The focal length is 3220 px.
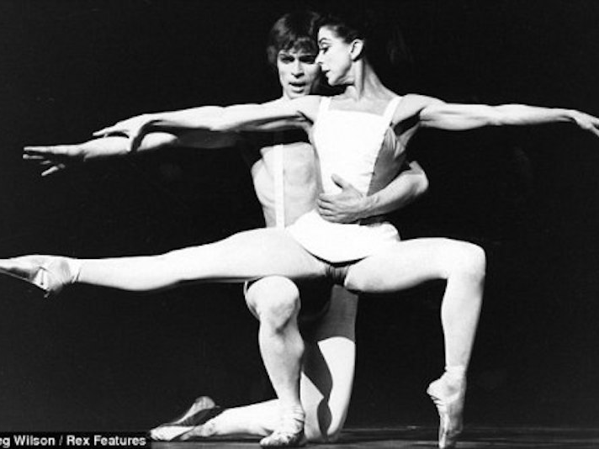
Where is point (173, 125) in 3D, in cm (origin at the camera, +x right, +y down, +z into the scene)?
(-37, -29, 949)

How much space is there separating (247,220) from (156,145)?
0.96 metres

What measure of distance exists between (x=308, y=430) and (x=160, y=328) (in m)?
1.15

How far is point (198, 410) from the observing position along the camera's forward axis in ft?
32.6

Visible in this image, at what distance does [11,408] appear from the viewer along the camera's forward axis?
10470 millimetres

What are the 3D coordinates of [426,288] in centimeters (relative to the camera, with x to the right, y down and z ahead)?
(38, 19, 959)

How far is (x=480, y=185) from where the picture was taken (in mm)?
10530

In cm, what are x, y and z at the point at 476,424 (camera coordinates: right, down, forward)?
(58, 65, 1046)

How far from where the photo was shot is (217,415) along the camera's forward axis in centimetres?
988

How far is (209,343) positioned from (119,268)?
1.31 meters

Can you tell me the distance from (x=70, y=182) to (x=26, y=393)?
71cm

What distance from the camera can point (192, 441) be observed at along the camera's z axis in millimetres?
9704

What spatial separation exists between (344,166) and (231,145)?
1.74 ft

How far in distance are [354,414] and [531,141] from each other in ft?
3.51

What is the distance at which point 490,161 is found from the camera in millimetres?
10554

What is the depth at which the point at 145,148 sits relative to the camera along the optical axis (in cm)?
970

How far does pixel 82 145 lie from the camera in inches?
382

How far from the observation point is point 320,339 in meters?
9.73
